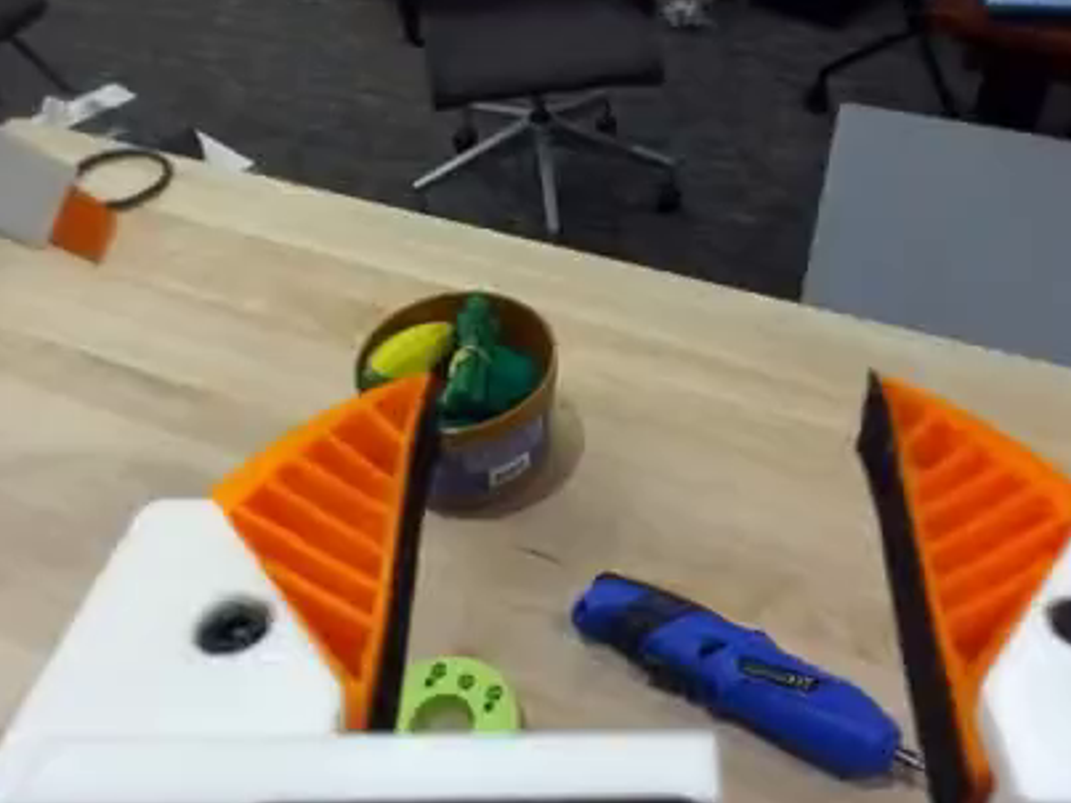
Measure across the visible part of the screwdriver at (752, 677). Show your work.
Physical size ~ 5.2 cm
Endpoints: (732, 720), (772, 639)
Size in pixels = sqrt((772 - 732)**2 + (720 - 639)**2) = 90 px
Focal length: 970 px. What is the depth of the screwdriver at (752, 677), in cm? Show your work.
Distance from the camera = focal length * physical size / size in pixels = 970 * 5.2 / 90 = 56.0 cm
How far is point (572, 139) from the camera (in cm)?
237.7
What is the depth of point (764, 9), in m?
3.105
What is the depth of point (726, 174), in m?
2.431
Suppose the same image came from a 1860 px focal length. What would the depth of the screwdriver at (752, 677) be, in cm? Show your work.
Distance from the camera = focal length * physical size / size in pixels = 1860 * 5.2 / 90 = 107.5 cm
